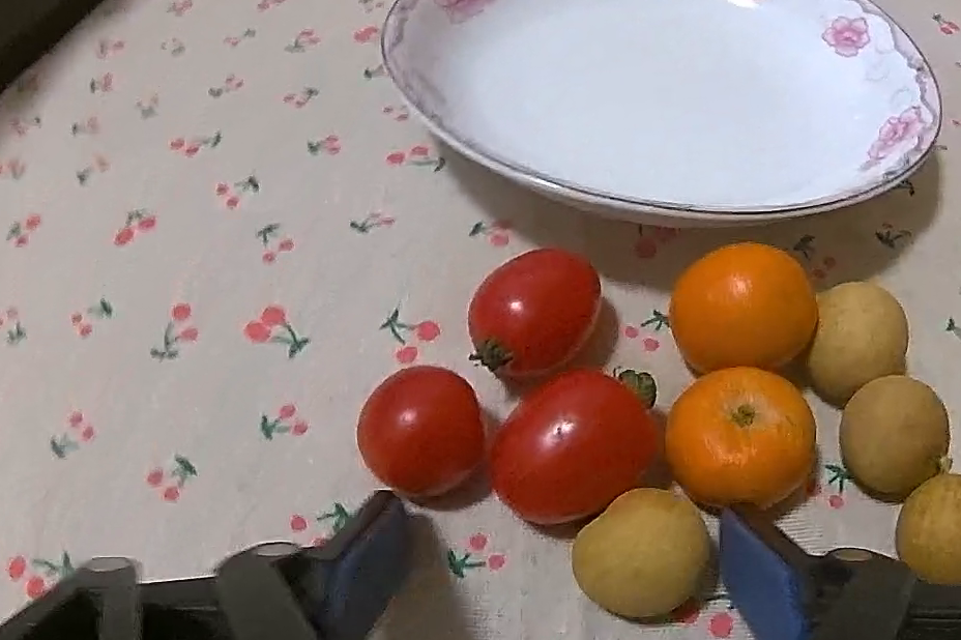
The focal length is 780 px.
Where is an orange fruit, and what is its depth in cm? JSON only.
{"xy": [741, 306], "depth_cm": 17.7}
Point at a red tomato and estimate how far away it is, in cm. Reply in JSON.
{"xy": [581, 441], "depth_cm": 15.7}
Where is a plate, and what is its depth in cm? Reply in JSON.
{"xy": [656, 71], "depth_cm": 27.2}
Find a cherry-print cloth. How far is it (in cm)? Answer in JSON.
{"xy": [133, 315], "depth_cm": 19.8}
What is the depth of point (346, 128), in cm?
25.2
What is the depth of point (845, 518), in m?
0.175
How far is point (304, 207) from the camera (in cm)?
22.5
